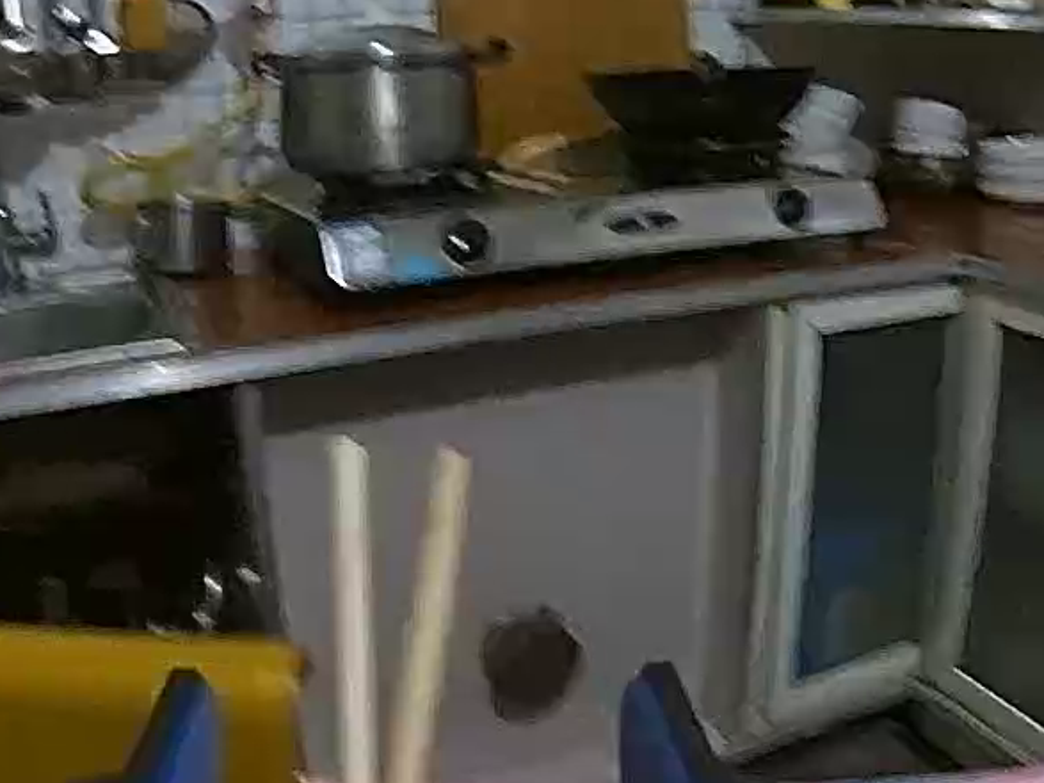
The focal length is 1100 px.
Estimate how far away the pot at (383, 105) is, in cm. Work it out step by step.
Actual span: about 18.1 cm
Edge pixels: (385, 25), (385, 182)
Span in the image = 182 - 25 = 157 px
Depth = focal length * actual span / span in the image = 1100 * 18.1 / 157 = 126.8 cm
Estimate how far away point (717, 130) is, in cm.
130.5
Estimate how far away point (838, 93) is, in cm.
164.7
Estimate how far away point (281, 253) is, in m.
1.324
